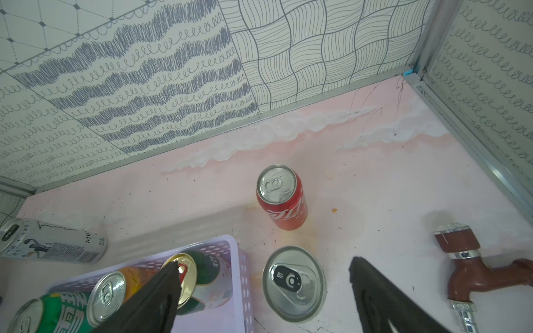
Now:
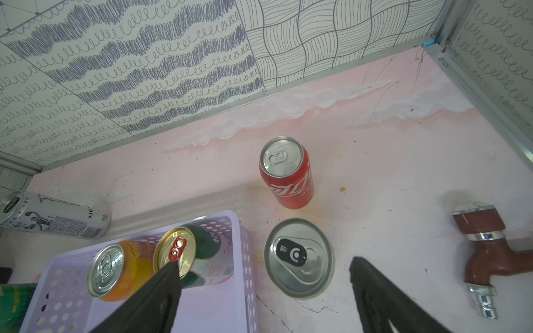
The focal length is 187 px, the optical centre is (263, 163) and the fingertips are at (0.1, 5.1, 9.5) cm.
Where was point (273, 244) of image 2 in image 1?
[271, 271]
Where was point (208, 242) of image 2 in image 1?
[207, 267]
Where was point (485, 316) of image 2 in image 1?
[467, 331]
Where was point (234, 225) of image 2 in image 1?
[233, 250]
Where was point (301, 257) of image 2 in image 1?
[296, 283]
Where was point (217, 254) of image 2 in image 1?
[216, 279]
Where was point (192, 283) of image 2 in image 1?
[192, 309]
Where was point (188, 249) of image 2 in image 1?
[189, 276]
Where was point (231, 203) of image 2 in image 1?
[228, 225]
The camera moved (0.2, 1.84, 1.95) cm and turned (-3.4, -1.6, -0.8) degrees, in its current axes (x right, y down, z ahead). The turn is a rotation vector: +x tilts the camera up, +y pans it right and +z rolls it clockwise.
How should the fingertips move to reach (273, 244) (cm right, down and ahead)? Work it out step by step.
Same point in image 1: (271, 271)
Lens distortion: small, but non-square pixels can throw off triangulation
Estimated depth ≈ 15.7 cm
Right of the camera ≈ 0.8 cm
Down from the camera ≈ 6.4 cm
Offset = (right, down, depth) − fingertips = (0.8, 6.4, 15.7) − (0.1, 5.1, 9.5) = (0.7, 1.3, 6.2) cm
Between the fingers? no
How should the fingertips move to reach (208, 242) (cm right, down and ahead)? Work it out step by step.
Same point in image 1: (207, 267)
Lens distortion: small
Corrected for the turn = (207, 267) rotated by (3.4, 1.6, 0.8) degrees = (213, 251)
Parallax in y = 251 − 242 = 9 px, too small to triangulate
Estimated depth ≈ 22.2 cm
Right of the camera ≈ -6.6 cm
Down from the camera ≈ 8.8 cm
Offset = (right, down, depth) − fingertips = (-6.6, 8.8, 22.2) − (0.1, 5.1, 9.5) = (-6.7, 3.7, 12.7) cm
Between the fingers? no
